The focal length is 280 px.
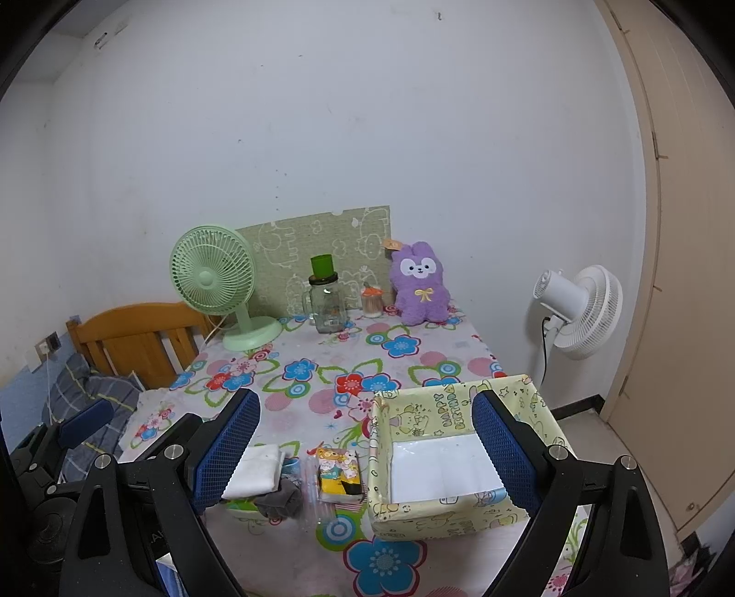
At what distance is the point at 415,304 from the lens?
0.669 m

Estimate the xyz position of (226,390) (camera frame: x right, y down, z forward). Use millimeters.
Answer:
(-285, 155, 520)

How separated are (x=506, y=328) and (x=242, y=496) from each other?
0.886 metres

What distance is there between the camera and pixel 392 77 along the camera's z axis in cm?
56.1

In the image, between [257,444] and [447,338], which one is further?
[447,338]

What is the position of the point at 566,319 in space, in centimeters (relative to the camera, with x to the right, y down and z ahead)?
(57.7, 1.2, 66.2)

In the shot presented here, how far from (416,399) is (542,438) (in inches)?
6.16

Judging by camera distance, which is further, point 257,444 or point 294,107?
point 294,107

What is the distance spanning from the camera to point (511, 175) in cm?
67.3

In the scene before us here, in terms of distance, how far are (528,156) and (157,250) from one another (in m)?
1.203

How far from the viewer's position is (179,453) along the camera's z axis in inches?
2.58

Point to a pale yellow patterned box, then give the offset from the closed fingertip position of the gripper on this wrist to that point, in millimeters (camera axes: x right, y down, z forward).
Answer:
(460, 459), offset (119, 147, 181)

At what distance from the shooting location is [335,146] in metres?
0.646

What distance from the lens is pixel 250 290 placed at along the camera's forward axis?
0.608 metres

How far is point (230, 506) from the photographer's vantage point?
0.834ft

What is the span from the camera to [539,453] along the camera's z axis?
67 millimetres

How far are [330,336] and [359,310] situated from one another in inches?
5.98

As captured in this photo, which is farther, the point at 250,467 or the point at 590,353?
the point at 590,353

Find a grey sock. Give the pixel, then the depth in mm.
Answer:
(280,498), 246 mm

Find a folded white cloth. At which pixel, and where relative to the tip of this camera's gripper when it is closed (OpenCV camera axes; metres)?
(257, 469), offset (-0.123, 0.139, 0.143)

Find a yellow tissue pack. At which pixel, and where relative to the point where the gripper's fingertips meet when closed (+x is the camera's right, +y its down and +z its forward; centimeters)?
[340, 475], offset (-2.9, 14.9, 15.9)

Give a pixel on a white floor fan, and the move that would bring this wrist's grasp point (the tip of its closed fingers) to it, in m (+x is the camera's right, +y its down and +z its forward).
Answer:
(579, 312), offset (0.596, -0.042, 0.495)
